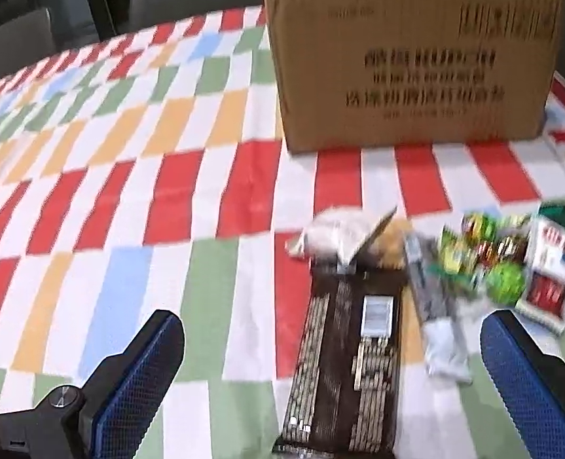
**Question:** From this vantage point, how far off is pixel (5, 171)? Use centimetres. Tell me briefly.
**Answer:** In this image, the depth of pixel (5, 171) is roughly 42.7 centimeters.

**Question:** Roughly how far is pixel (397, 221) from pixel (5, 171) in the actual scene? Use centimetres. Tell me briefly.
**Answer:** The segment joining pixel (397, 221) and pixel (5, 171) has a length of 47.1 centimeters.

**Question:** How much distance separates the camera from pixel (326, 126)? Use centimetres. Tell me briefly.
**Answer:** Pixel (326, 126) is at a depth of 31.7 centimeters.

**Question:** Range to pixel (475, 48)? Use centimetres. Tell me briefly.
**Answer:** Along the camera's viewing axis, pixel (475, 48) is 24.8 centimeters out.

**Question:** I need to know which of pixel (342, 156) and pixel (343, 60) is farther from the camera. Tell me briefly.
**Answer:** Comparing pixel (342, 156) with pixel (343, 60), the object at greater depth is pixel (342, 156).

**Question:** Pixel (397, 221) nearer to the lens than pixel (232, 176)?
**Answer:** Yes.

**Question:** How distant is pixel (326, 126) from pixel (232, 176)? Use centimetres. Tell me briefly.
**Answer:** The segment joining pixel (232, 176) and pixel (326, 126) has a length of 9.0 centimeters.

